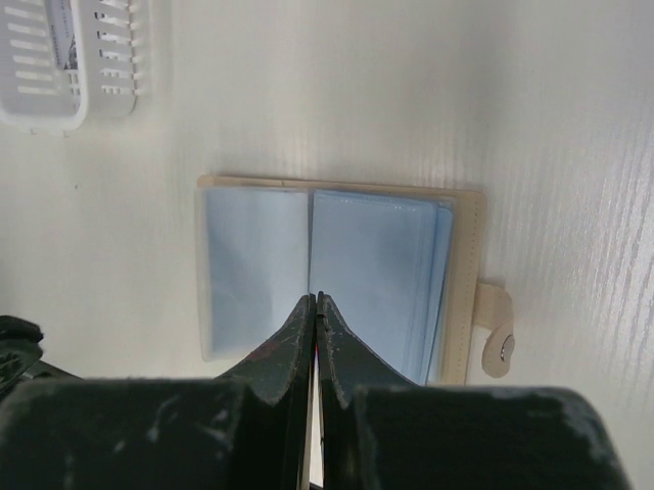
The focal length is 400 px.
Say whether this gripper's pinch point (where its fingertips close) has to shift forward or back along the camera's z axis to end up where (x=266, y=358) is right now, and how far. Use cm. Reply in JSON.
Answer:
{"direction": "back", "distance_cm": 6.3}

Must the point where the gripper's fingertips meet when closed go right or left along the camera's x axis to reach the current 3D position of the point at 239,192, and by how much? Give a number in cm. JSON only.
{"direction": "left", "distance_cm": 4.2}

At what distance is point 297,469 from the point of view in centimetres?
6.3

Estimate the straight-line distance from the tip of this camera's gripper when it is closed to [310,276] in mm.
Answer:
70

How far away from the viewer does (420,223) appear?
186mm

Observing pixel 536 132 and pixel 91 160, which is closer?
pixel 536 132

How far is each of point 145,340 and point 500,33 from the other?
0.994 ft

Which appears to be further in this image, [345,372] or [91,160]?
[91,160]

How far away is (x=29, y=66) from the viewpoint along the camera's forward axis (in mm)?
278

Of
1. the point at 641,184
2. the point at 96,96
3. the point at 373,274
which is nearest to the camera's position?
the point at 641,184

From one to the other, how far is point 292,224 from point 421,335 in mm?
88

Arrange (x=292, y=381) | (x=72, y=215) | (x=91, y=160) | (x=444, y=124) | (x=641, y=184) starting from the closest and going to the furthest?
(x=292, y=381)
(x=641, y=184)
(x=444, y=124)
(x=91, y=160)
(x=72, y=215)

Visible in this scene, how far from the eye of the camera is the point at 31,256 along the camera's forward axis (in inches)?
14.34

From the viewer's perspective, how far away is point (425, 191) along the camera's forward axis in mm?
184

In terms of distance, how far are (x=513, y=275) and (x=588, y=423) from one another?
0.154 meters

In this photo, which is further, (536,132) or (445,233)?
(445,233)

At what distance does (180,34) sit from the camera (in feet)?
0.757

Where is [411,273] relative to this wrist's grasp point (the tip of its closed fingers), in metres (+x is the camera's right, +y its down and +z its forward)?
(0.044, -0.008, 0.043)

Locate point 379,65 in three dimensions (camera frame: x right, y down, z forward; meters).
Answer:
(0.024, -0.083, 0.182)

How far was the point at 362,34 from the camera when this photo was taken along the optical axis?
0.182 m

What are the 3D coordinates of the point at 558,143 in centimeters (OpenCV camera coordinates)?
(9.1, -4.1, 15.6)

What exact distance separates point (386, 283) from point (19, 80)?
0.287m

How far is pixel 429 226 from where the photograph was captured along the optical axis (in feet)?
0.605

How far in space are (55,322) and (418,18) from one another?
0.391 meters

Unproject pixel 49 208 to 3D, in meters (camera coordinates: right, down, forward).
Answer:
(-0.233, -0.033, 0.333)

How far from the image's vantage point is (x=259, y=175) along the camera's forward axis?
0.741 feet

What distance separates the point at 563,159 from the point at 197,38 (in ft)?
0.654
